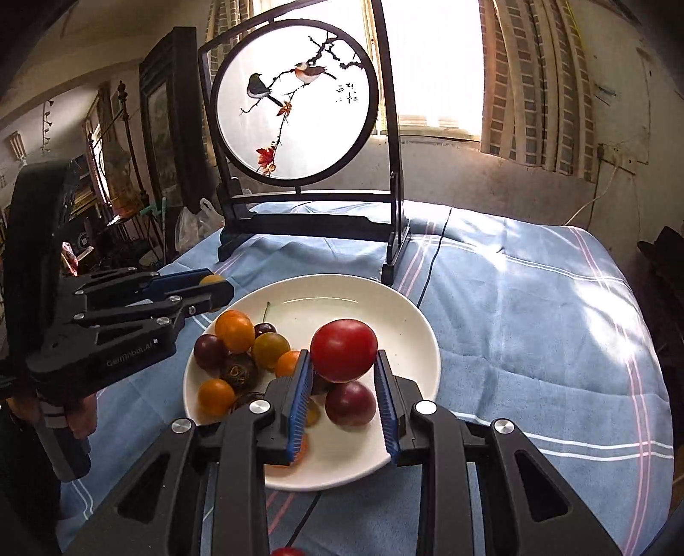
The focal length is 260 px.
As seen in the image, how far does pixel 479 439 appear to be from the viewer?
0.214ft

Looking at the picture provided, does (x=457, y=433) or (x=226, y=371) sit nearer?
(x=457, y=433)

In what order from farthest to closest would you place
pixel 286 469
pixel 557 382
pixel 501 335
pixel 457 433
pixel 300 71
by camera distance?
pixel 300 71 → pixel 501 335 → pixel 557 382 → pixel 286 469 → pixel 457 433

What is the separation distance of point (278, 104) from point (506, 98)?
718 millimetres

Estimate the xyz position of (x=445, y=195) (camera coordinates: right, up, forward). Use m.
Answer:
(0.407, 0.385, 0.952)

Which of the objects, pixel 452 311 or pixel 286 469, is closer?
pixel 286 469

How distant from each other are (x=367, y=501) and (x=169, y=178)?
6.167ft

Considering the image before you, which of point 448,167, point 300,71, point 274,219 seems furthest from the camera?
point 448,167

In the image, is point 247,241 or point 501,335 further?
point 247,241

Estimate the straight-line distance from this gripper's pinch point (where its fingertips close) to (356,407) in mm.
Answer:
75

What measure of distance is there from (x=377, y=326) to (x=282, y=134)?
330 millimetres

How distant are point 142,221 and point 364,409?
2.965m

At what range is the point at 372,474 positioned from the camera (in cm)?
17.0

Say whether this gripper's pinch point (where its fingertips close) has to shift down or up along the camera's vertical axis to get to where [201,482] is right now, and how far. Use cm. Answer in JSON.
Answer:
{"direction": "down", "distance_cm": 2.0}

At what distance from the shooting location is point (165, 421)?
0.211 metres

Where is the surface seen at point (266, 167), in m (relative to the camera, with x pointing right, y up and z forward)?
(-0.133, 0.215, 0.407)

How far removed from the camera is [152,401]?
9.10 inches

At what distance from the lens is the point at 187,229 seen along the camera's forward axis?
111.4cm

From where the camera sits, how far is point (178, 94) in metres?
0.956

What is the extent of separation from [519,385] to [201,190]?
1707 millimetres

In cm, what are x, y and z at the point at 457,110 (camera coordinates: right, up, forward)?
(42.1, 67.2, 73.9)

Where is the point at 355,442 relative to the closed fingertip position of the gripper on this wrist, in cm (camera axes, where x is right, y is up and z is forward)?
(0.8, -8.7, 6.2)

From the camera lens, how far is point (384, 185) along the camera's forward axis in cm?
104.3

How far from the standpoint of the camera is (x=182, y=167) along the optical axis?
1196 mm

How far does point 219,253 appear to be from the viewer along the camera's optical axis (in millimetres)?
488

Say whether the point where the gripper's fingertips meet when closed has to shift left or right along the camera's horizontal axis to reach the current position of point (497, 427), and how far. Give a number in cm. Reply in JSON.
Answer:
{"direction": "right", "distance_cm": 4.6}

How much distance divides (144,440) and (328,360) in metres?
0.257
